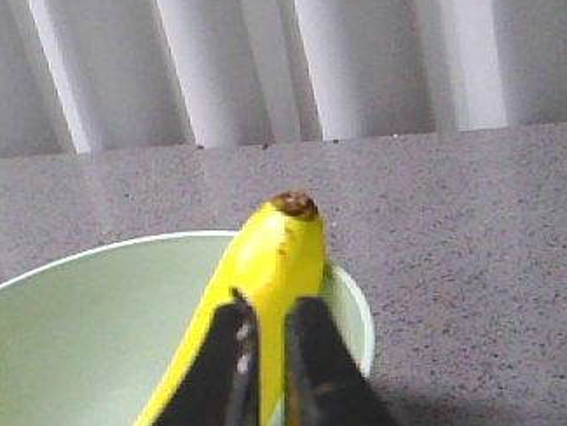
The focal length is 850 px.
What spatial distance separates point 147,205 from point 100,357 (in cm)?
30.4

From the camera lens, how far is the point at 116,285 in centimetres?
38.6

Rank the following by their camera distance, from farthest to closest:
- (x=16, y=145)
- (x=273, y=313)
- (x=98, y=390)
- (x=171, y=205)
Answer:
(x=16, y=145) > (x=171, y=205) > (x=98, y=390) > (x=273, y=313)

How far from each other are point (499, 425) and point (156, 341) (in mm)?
152

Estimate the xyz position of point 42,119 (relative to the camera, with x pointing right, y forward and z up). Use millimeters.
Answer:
(-240, 841, 93)

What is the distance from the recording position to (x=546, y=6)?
0.633 meters

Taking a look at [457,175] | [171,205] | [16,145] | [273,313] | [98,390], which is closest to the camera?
[273,313]

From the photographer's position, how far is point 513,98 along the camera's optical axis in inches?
26.07

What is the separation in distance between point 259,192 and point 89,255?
0.928 feet

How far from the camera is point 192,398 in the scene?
0.295ft

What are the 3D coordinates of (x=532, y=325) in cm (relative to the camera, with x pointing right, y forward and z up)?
(12.3, 43.5, -5.5)

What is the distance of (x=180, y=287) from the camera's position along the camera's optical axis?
0.380m

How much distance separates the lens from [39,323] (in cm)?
38.4

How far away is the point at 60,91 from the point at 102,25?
0.091 m

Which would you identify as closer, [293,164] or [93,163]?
[293,164]

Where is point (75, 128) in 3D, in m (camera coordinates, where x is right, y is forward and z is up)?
(-0.204, 0.827, 0.083)

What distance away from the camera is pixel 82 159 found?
823 millimetres

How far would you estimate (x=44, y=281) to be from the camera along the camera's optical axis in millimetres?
383

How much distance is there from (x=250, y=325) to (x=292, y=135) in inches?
25.86

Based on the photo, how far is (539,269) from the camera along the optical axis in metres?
0.479

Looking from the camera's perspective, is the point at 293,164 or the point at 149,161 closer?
the point at 293,164

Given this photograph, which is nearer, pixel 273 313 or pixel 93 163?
pixel 273 313

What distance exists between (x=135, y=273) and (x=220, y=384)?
29.8cm
